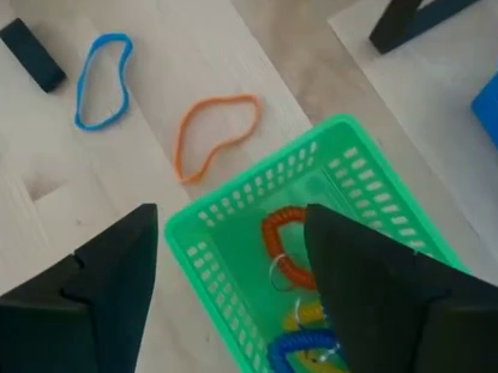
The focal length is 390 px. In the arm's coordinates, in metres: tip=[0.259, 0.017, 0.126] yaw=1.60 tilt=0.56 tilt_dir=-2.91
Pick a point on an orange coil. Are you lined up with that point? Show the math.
Orange coil: at (291, 215)
Where the gripper would land: (245, 227)
Error right in the image ≈ 0.028 m
Error up in the image ≈ 0.007 m
Image right, in the arm's axes = (cos(yaw), sin(yaw)) = (cos(1.60), sin(1.60)) = (-0.029, 1.000)
Image up, in the arm's axes = (-sin(yaw), cos(yaw)) = (-1.000, -0.029)
Move = error right · image right + error up · image up = 0.028 · (-0.029, 1.000) + 0.007 · (-1.000, -0.029) = (-0.008, 0.028) m
Goal = tip + move = (0.259, 0.017) + (-0.008, 0.028) = (0.251, 0.045) m
Length of the move = √((-0.008)² + 0.028²) = 0.029 m
Lined up (within 0.02 m)? 0.029 ≥ 0.02, so no
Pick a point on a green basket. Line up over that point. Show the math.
Green basket: at (330, 170)
Where the gripper would land: (245, 227)
Error right in the image ≈ 0.054 m
Error up in the image ≈ 0.034 m
Image right, in the arm's axes = (cos(yaw), sin(yaw)) = (cos(1.60), sin(1.60)) = (-0.029, 1.000)
Image up, in the arm's axes = (-sin(yaw), cos(yaw)) = (-1.000, -0.029)
Move = error right · image right + error up · image up = 0.054 · (-0.029, 1.000) + 0.034 · (-1.000, -0.029) = (-0.036, 0.053) m
Goal = tip + move = (0.259, 0.017) + (-0.036, 0.053) = (0.223, 0.070) m
Length of the move = √((-0.036)² + 0.053²) = 0.064 m
Lined up to begin with (within 0.02 m)? 0.064 ≥ 0.02, so no
